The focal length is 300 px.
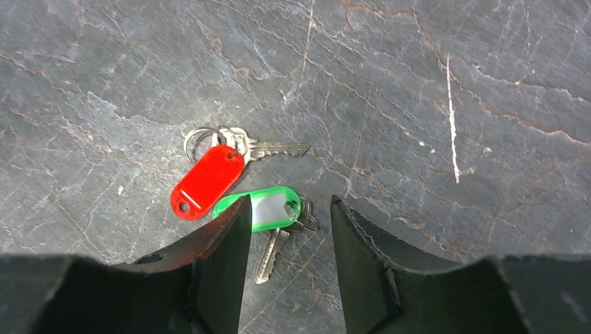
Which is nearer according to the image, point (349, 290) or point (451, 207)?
point (349, 290)

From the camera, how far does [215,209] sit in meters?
0.17

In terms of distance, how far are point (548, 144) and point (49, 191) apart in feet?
0.91

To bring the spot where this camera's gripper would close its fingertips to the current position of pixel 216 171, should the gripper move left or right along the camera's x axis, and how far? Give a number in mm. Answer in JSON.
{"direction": "left", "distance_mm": 40}

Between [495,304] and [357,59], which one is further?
[357,59]

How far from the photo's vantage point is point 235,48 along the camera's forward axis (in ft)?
0.56

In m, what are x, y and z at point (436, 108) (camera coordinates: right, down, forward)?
(0.077, -0.032, 0.162)

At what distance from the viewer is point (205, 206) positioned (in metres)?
0.16

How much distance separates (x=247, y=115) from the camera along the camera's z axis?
16.8 centimetres

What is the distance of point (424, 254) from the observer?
0.260 feet

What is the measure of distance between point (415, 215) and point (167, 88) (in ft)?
0.51

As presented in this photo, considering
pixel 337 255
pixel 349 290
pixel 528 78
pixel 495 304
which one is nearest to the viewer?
pixel 495 304

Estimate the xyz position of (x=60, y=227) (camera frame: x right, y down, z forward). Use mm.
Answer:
(-135, 35, 172)

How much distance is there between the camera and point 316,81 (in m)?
0.17

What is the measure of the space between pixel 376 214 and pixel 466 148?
60 mm

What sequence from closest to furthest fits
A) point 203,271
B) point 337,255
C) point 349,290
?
point 203,271
point 349,290
point 337,255

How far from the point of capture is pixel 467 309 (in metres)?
0.04

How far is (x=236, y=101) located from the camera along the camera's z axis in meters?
0.17

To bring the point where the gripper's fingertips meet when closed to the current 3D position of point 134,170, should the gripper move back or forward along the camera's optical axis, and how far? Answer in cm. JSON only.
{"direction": "forward", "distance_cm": 2.1}

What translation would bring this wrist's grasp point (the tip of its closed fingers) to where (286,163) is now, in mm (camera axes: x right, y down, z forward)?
(-2, -19, 16)

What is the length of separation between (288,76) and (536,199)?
14.8 centimetres

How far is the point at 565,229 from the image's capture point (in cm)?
15.6

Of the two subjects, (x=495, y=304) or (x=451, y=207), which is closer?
(x=495, y=304)

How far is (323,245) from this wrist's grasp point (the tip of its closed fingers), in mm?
34

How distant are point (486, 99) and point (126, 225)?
0.21m

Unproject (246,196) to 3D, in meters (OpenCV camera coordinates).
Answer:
(-0.023, 0.014, 0.148)

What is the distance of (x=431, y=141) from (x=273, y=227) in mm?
96
